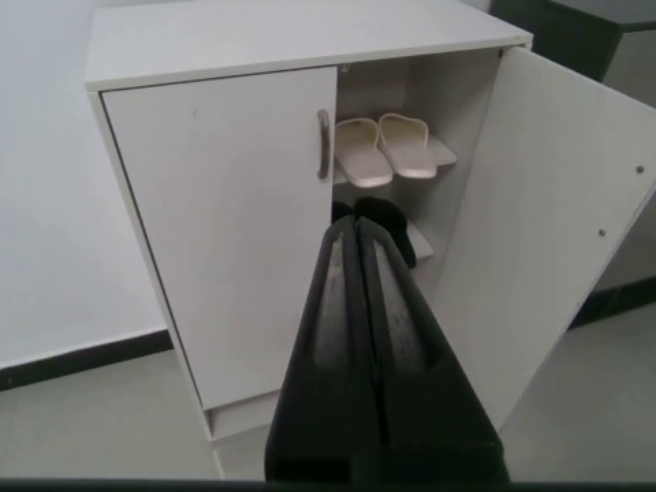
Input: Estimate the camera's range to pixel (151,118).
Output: 46.2 cm
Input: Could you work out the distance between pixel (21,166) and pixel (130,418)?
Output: 60.5 cm
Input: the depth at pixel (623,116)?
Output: 50.0 cm
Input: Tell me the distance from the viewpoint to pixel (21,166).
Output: 74.3 cm
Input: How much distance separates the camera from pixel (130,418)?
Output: 101.8 cm
